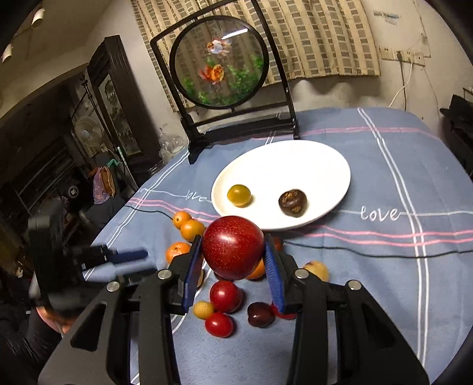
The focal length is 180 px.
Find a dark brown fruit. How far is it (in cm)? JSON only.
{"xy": [293, 201], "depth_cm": 25.8}
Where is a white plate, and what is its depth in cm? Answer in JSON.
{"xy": [309, 166], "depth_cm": 34.3}
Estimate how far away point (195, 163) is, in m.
0.58
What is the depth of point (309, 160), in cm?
35.2
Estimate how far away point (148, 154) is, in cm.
153.2
